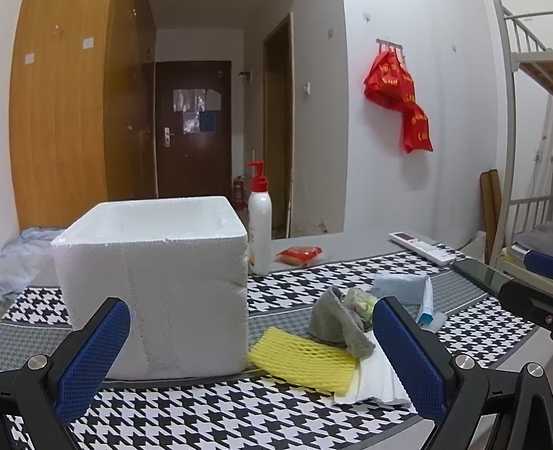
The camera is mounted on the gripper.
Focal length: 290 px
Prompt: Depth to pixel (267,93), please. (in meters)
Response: 2.76 m.

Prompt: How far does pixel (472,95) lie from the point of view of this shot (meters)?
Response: 1.73 m.

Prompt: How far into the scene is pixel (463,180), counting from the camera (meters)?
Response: 1.88 m.

